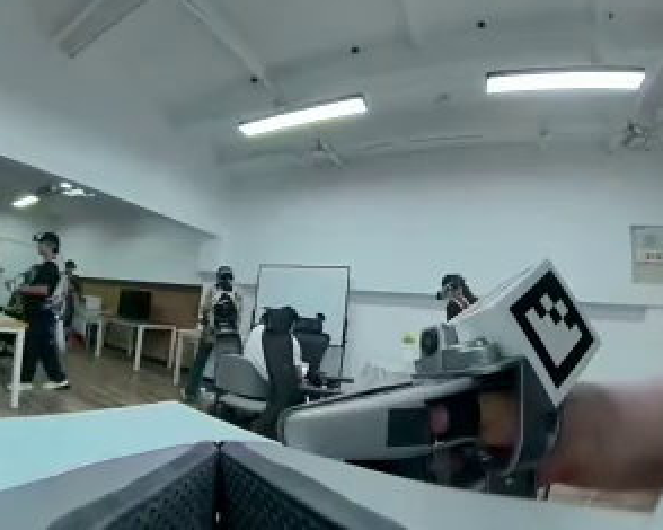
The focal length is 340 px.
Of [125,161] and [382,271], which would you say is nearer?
[125,161]

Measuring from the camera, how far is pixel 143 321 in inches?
180.34

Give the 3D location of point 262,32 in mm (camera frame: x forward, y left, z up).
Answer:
(2666, 483, 2058)

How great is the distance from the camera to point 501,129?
135.90 inches

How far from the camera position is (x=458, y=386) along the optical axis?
178 millimetres

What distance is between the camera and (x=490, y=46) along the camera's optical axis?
2656mm

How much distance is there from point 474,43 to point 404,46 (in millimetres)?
594

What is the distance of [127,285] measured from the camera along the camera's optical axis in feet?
16.00

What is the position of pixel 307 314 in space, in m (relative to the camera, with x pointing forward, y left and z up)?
(4.045, 0.266, -0.585)

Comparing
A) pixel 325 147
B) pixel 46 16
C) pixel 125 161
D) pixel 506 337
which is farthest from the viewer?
pixel 325 147

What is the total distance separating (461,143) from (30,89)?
4.42m

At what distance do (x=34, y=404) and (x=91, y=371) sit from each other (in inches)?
62.63

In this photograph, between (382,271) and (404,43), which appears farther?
(382,271)

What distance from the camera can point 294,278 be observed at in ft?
13.72

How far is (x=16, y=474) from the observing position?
35.1cm

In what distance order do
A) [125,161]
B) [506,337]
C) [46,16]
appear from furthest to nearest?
[125,161] > [46,16] > [506,337]

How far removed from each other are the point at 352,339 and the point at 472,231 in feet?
5.82

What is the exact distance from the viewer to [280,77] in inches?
126.46

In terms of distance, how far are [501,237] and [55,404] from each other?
468.8cm

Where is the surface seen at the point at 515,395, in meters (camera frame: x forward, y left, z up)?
(0.183, -0.104, -0.069)

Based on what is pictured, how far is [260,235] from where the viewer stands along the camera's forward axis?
178.09 inches

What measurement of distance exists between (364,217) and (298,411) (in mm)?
4080

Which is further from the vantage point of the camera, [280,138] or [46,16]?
[280,138]
